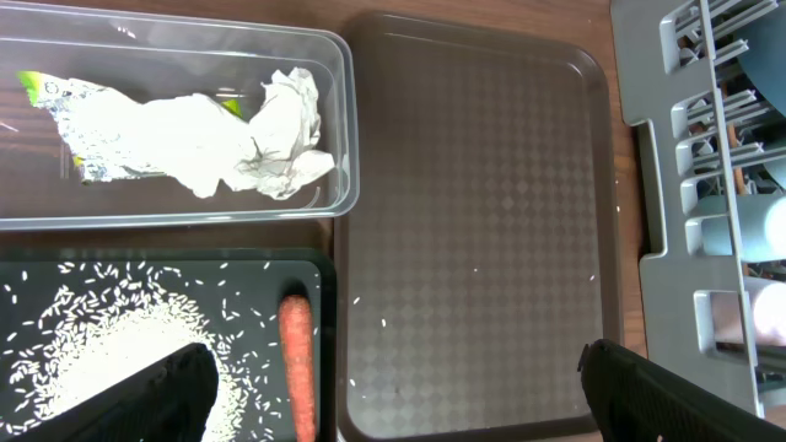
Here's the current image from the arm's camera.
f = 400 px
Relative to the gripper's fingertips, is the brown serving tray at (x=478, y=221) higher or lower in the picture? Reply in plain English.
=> The brown serving tray at (x=478, y=221) is higher in the picture.
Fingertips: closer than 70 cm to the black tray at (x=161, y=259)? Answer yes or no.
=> Yes.
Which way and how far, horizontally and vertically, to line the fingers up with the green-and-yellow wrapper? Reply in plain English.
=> Jog 23.3 cm to the left and 3.4 cm up.
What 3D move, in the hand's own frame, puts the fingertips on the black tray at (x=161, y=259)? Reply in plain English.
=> In the end effector's own frame, reaching the black tray at (x=161, y=259) takes a move of 18.9 cm to the left, 9.7 cm down and 20.4 cm forward.
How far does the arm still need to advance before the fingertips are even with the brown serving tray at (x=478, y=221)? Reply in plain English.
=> 29.1 cm in the pointing direction.
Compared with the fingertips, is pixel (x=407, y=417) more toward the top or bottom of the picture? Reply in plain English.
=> Pixel (x=407, y=417) is closer to the bottom edge than the fingertips.
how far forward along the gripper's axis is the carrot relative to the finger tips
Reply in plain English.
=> About 16.8 cm, forward only.
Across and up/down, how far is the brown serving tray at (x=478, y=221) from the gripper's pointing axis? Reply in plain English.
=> The alignment correction needed for the brown serving tray at (x=478, y=221) in the end effector's frame is 8.4 cm to the right and 10.5 cm down.
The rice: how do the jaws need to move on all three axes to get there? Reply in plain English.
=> Shift 22.6 cm to the left, 15.8 cm down and 15.3 cm forward.
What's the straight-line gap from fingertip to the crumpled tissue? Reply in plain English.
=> That's about 27.7 cm.
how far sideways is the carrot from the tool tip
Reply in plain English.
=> Approximately 8.0 cm to the left.
